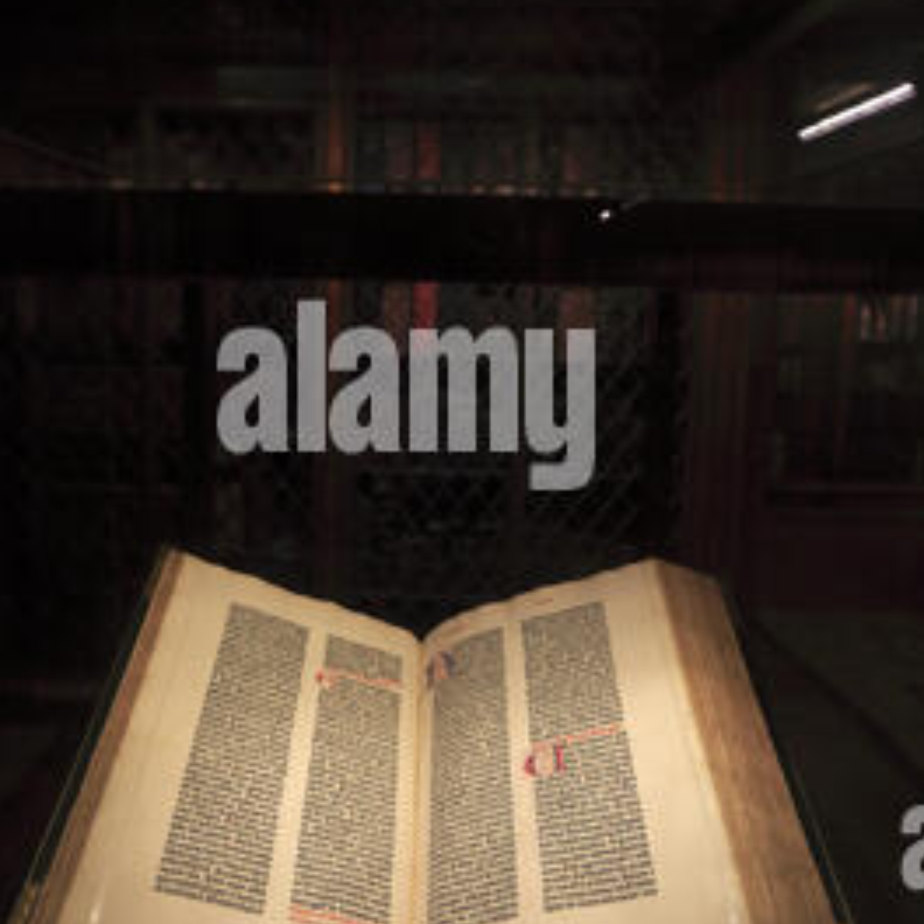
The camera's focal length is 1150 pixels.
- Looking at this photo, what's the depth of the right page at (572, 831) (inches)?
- It's about 33.9 inches away.
